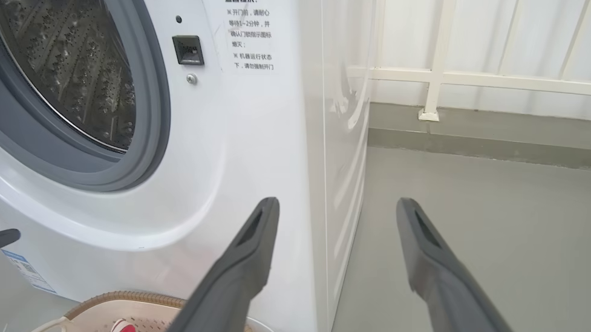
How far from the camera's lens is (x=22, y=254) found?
0.545 metres

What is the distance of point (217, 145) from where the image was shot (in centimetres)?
28.9

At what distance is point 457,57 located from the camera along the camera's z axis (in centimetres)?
109.1

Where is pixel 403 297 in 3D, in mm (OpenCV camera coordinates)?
(215, 265, 564)

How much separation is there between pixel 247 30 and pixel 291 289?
0.905 feet

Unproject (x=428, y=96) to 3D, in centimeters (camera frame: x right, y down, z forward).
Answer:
(49.1, -26.0, 107.2)

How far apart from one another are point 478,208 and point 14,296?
1124mm

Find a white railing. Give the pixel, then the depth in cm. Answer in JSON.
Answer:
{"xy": [516, 82], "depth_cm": 97.1}

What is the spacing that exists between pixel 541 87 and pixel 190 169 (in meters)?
1.175

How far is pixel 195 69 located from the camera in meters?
0.258

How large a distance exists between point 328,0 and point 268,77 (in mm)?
86

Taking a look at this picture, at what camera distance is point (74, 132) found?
0.484 m

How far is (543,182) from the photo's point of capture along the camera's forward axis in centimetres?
83.9

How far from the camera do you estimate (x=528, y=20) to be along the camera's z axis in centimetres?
95.5

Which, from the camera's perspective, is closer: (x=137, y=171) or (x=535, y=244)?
(x=137, y=171)

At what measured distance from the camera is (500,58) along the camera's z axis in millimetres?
1033

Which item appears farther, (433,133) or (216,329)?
(433,133)

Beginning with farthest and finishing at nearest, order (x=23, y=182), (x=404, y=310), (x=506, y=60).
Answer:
(x=506, y=60) > (x=404, y=310) > (x=23, y=182)
